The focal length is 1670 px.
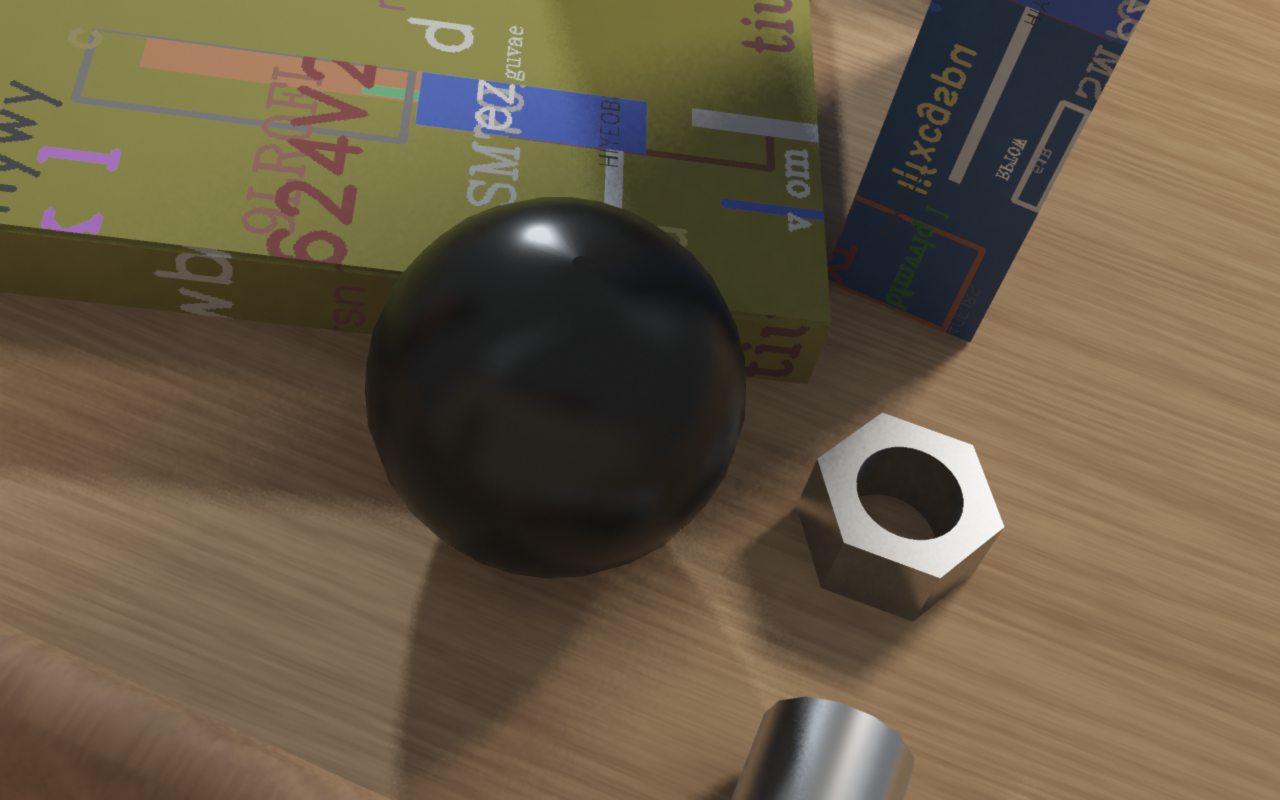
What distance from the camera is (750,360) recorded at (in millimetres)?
340

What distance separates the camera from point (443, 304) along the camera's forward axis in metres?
0.268

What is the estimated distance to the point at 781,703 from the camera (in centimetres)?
28.0

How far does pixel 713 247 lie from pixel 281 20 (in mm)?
106

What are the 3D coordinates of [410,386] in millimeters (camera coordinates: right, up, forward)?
(-37, 2, 269)

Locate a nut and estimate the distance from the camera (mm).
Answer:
(911, 479), 327 mm

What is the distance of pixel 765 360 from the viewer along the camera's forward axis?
34.0 cm

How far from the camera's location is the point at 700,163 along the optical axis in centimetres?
35.2

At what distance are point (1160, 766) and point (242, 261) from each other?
0.196 metres

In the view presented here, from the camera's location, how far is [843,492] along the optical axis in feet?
1.019

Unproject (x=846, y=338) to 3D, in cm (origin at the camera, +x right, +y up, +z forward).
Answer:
(4.4, 1.3, 35.6)

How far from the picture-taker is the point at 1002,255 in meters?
0.338

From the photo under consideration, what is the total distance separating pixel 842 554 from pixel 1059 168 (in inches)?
3.33

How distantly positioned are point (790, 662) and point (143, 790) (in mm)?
118

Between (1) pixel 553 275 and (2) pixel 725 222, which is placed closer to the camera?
(1) pixel 553 275

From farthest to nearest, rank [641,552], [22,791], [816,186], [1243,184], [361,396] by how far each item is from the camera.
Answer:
1. [1243,184]
2. [816,186]
3. [361,396]
4. [641,552]
5. [22,791]

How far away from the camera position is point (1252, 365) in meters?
0.371

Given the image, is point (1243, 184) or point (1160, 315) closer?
point (1160, 315)
